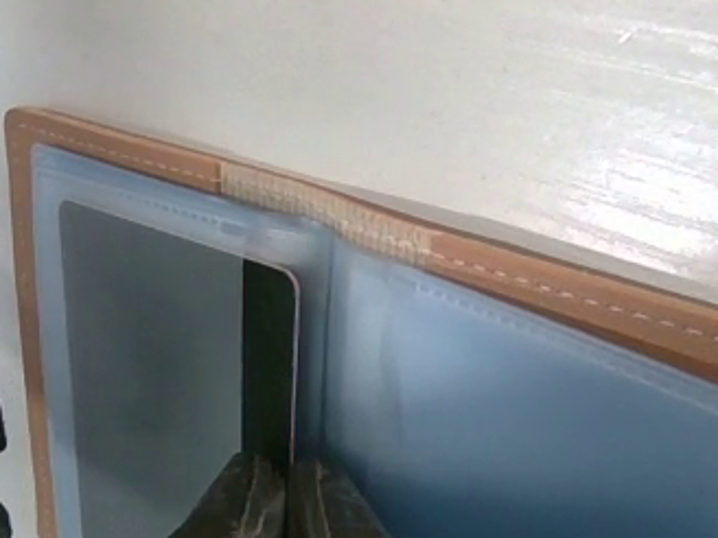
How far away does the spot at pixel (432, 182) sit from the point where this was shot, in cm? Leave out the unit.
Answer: 12.9
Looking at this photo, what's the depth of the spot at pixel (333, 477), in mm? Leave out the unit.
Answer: 128
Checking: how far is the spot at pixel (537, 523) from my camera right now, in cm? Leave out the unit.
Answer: 12.6
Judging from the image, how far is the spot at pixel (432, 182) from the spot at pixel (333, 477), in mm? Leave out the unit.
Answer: 42
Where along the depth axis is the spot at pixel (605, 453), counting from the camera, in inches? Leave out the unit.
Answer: 4.6
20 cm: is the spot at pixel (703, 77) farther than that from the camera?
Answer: no
